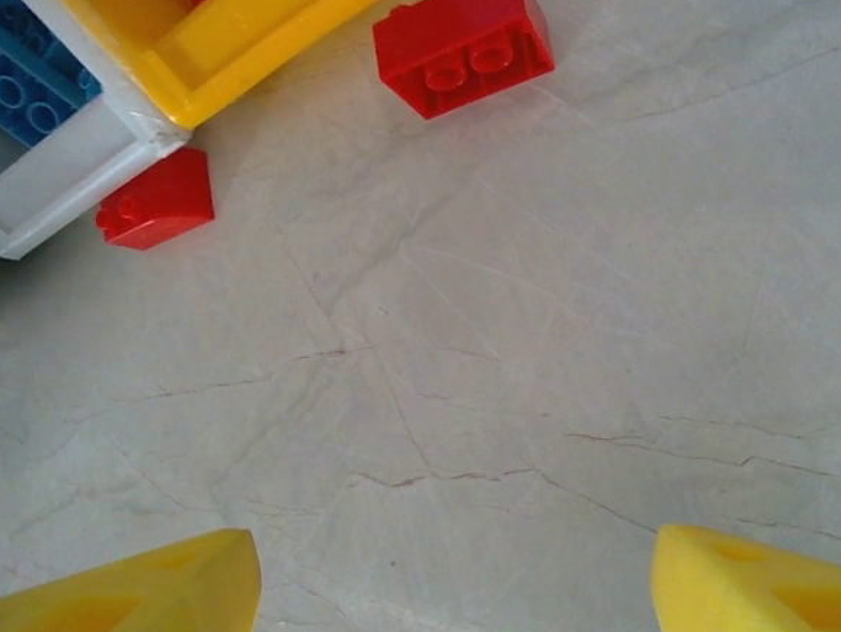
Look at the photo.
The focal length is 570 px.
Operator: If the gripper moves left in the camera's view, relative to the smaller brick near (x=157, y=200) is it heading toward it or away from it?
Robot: toward it
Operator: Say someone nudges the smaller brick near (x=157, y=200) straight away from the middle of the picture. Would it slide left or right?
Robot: left
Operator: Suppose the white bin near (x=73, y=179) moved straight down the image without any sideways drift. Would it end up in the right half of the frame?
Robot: no
